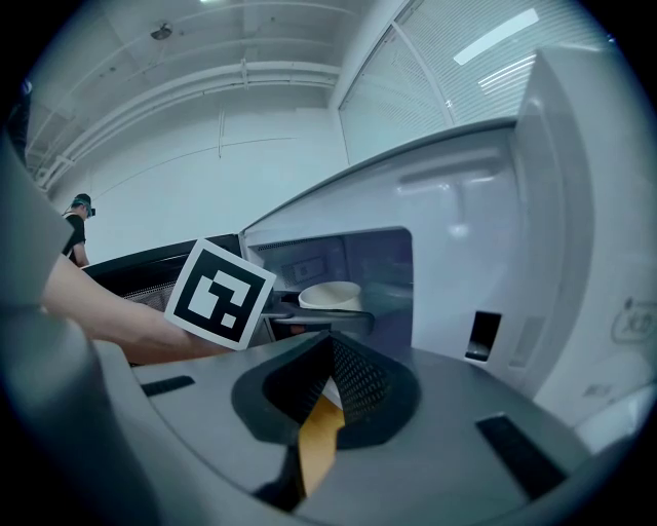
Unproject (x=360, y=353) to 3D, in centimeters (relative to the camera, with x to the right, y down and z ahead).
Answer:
(1.6, 4.9, 7.3)

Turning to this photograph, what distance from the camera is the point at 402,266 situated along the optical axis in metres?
0.349

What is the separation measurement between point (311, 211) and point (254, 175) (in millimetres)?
1871

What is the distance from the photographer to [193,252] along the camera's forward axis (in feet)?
0.299

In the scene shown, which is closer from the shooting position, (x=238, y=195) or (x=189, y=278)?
(x=189, y=278)

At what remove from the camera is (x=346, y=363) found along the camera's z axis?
8.2 cm

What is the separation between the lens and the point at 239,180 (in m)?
1.470

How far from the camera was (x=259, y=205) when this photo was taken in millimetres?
1557

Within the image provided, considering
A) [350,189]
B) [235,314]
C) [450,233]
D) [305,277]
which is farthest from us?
[305,277]

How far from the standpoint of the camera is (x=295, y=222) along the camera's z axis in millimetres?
127

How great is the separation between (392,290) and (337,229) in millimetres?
340

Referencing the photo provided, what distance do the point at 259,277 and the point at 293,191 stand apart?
174.8 cm

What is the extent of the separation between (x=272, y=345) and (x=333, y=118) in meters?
2.366

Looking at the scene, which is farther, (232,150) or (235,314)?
(232,150)

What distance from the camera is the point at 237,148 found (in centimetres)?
141.4

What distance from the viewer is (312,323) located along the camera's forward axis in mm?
131

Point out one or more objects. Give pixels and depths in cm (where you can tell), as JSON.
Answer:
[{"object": "cup", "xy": [329, 296], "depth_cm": 22.6}, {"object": "person", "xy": [77, 222]}]

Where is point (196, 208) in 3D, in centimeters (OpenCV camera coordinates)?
(-148.8, -57.2, 135.6)
